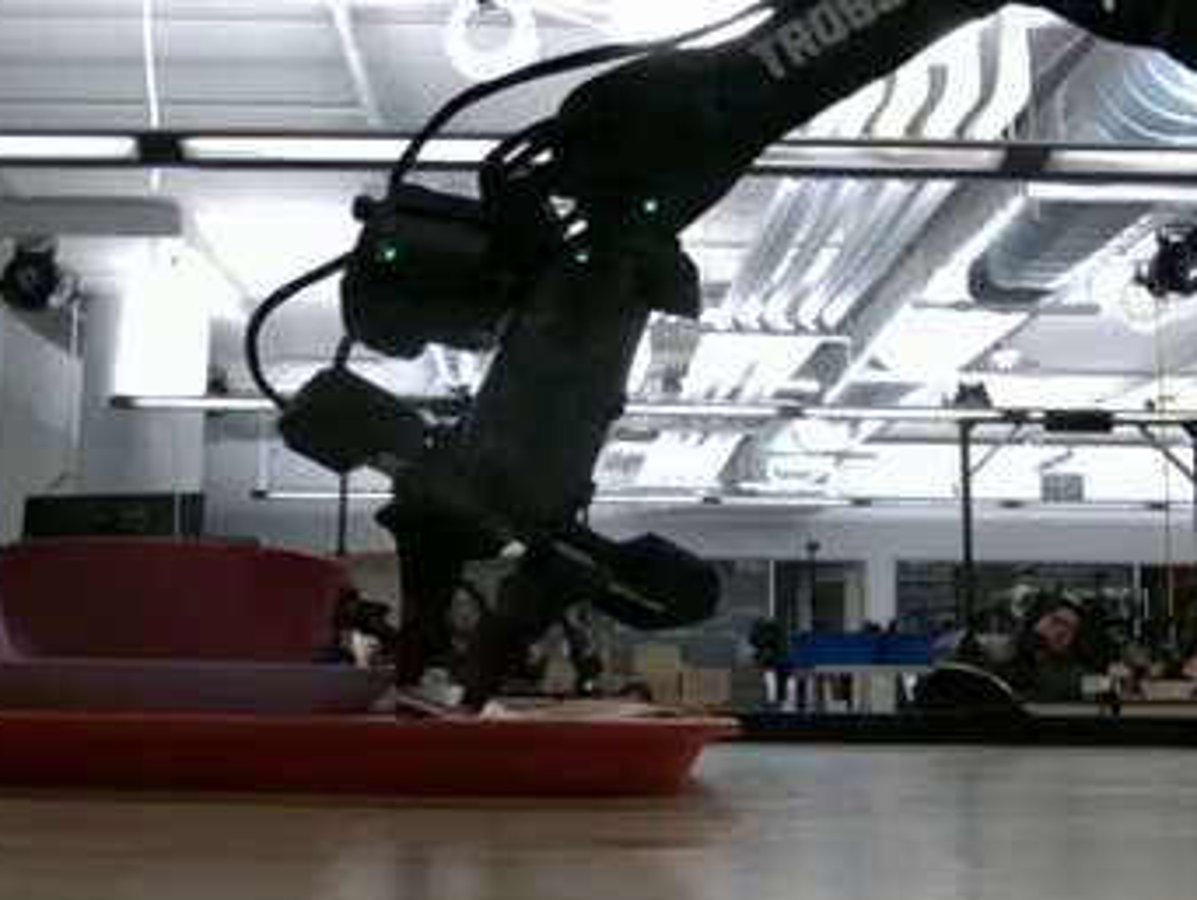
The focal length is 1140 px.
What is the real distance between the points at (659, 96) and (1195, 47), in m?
0.216
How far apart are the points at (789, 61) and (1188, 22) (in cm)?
15.6
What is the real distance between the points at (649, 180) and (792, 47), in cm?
8.0
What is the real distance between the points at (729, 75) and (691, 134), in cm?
3.4
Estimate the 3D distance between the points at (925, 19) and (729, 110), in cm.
8.5
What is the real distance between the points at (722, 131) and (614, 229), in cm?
6.5
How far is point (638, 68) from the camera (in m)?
0.471
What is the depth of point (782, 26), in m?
0.469
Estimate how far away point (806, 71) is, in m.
0.464
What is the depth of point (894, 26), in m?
0.457
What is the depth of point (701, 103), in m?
0.463
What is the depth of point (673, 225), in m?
0.514
